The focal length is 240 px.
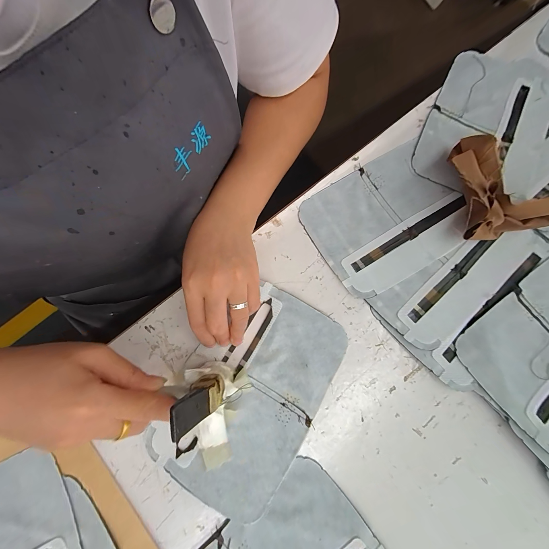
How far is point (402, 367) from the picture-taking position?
0.246 metres

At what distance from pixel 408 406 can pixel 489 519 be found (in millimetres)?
109

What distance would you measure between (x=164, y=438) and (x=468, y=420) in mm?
291

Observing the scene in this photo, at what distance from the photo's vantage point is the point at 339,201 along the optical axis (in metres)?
0.278

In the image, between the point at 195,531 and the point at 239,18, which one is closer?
the point at 239,18

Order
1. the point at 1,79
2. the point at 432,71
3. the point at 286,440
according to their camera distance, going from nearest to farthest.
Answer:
1. the point at 1,79
2. the point at 286,440
3. the point at 432,71

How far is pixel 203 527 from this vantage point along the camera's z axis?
0.217 meters

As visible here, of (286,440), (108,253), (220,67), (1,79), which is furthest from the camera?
(286,440)

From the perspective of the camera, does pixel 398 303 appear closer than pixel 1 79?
No

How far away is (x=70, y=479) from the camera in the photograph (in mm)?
220

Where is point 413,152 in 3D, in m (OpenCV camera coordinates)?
(0.165, -0.144, 0.287)

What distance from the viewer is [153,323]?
251mm

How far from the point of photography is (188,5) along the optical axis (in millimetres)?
133

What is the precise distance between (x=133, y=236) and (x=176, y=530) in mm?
262

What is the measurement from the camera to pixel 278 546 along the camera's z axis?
21.2cm

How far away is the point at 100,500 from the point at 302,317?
0.245 metres

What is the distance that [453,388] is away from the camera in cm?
23.3

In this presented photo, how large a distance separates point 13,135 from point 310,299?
234mm

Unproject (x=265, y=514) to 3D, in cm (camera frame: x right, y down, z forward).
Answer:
(-0.8, 21.4, 21.6)

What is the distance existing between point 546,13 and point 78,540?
793 millimetres

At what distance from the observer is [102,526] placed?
0.213m

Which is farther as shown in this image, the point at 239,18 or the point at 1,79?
the point at 239,18

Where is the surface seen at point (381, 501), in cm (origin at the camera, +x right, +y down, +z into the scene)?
(9.7, 20.4, 21.9)
